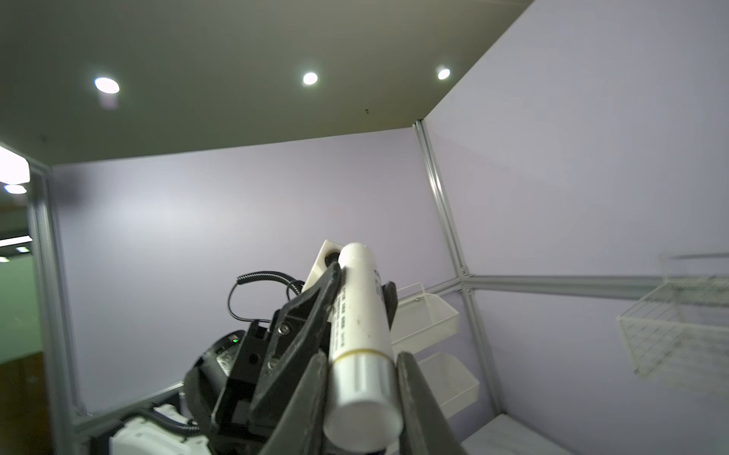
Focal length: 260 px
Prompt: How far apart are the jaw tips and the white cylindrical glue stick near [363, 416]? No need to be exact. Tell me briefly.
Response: I'd put it at 25 millimetres.

